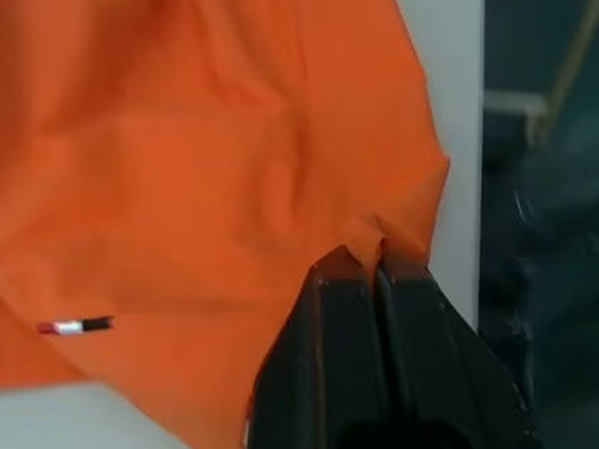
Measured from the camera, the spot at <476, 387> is 6.3cm away.
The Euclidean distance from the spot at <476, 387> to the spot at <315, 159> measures 11.7cm.
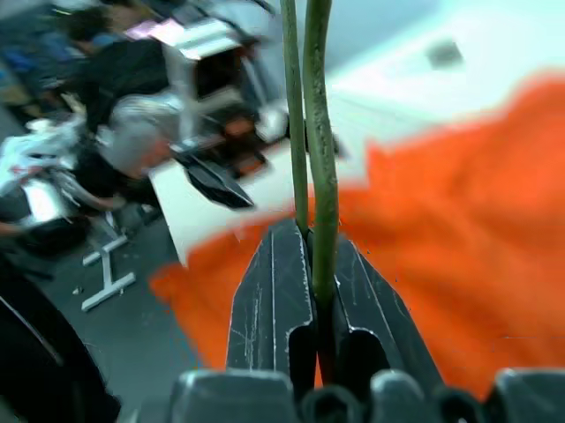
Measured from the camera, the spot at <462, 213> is 26.0cm away.
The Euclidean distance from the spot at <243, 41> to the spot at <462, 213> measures 20.3cm.
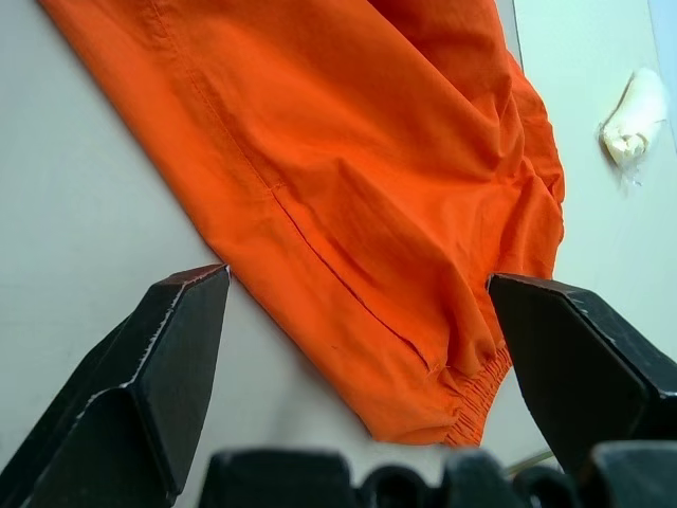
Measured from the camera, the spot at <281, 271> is 19.3cm away.
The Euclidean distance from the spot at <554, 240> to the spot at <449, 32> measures 14.9cm.
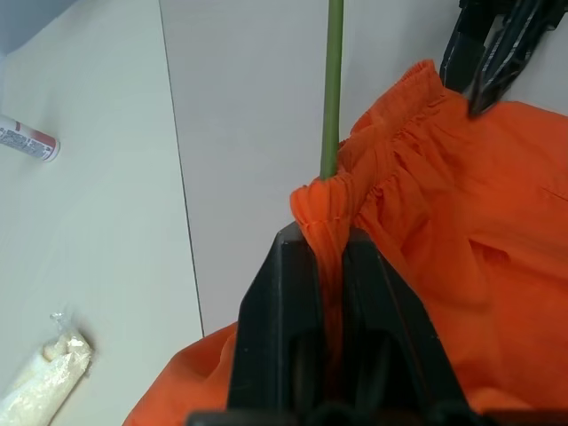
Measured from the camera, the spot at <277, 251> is 7.1cm away.
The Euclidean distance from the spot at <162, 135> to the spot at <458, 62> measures 30.1cm.
